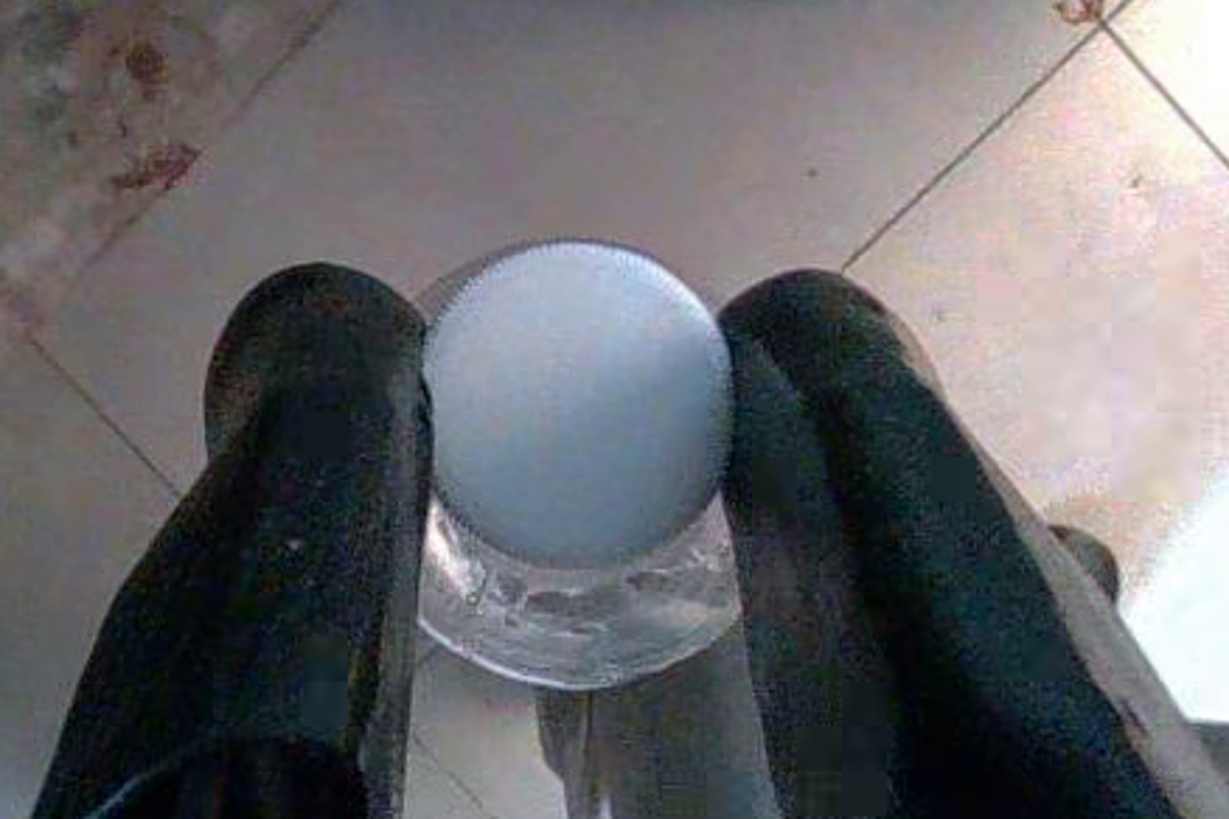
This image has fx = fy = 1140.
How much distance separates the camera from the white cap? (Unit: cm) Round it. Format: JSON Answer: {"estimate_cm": 9}
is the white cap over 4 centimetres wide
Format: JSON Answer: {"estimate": false}
